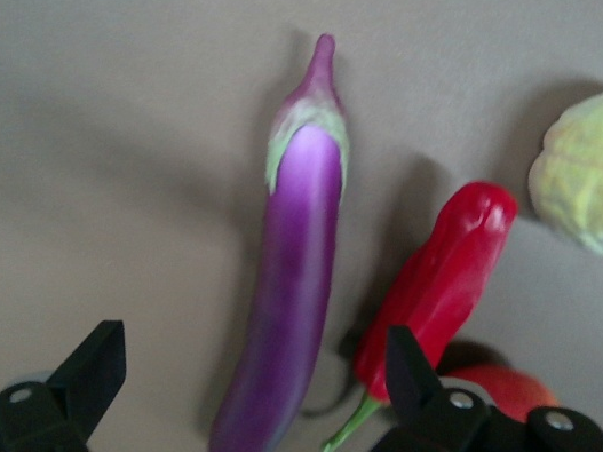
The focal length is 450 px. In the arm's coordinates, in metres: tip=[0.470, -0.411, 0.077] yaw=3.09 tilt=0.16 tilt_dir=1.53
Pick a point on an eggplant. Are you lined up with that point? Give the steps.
Eggplant: at (299, 280)
Spot straight below the gripper: (262, 280)
Offset right in the picture ≈ 0.018 m
Offset up in the picture ≈ 0.003 m
Picture right, in the arm's axes = (cos(yaw), sin(yaw)) = (cos(3.09), sin(3.09)) = (-0.999, 0.052)
Picture up, in the arm's axes = (-sin(yaw), cos(yaw)) = (-0.052, -0.999)
Move = offset right × picture right + offset up × picture up = 0.018 × (-0.999, 0.052) + 0.003 × (-0.052, -0.999) = (-0.018, -0.002) m
Target = tip + move = (0.470, -0.411) + (-0.018, -0.002) = (0.452, -0.413) m
Length of the move = √((-0.018)² + (-0.002)²) = 0.018 m
Lined up (within 0.02 m)? 0.018 < 0.02, so yes
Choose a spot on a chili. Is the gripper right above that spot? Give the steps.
Chili: at (447, 280)
Spot straight below the gripper: (262, 280)
Offset right in the picture ≈ 0.086 m
Offset up in the picture ≈ 0.004 m
Picture right, in the arm's axes = (cos(yaw), sin(yaw)) = (cos(3.09), sin(3.09)) = (-0.999, 0.052)
Picture up, in the arm's axes = (-sin(yaw), cos(yaw)) = (-0.052, -0.999)
Move = offset right × picture right + offset up × picture up = 0.086 × (-0.999, 0.052) + 0.004 × (-0.052, -0.999) = (-0.086, 0.000) m
Target = tip + move = (0.470, -0.411) + (-0.086, 0.000) = (0.384, -0.411) m
Length of the move = √((-0.086)² + 0.000²) = 0.086 m
Lined up (within 0.02 m)? 0.086 ≥ 0.02, so no
